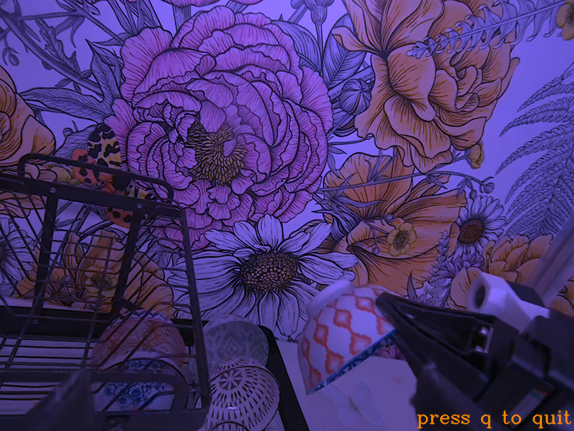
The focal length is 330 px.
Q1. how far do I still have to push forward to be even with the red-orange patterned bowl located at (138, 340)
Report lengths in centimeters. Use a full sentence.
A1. In the pointing direction, the distance still to close between the jaws and the red-orange patterned bowl located at (138, 340) is 22.0cm.

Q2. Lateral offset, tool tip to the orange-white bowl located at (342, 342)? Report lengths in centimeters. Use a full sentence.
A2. The lateral move that lines the hand up with the orange-white bowl located at (342, 342) is 6.2cm to the right.

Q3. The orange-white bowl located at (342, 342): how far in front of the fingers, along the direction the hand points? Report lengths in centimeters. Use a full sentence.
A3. Only counting the approach direction, the orange-white bowl located at (342, 342) is forward of the fingertip plane by 10.9cm.

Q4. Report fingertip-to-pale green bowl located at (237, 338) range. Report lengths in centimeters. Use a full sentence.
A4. The distance from the fingertips to the pale green bowl located at (237, 338) is 40.5cm.

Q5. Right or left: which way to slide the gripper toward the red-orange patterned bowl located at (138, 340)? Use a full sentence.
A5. To line up with the red-orange patterned bowl located at (138, 340), the gripper must shift left.

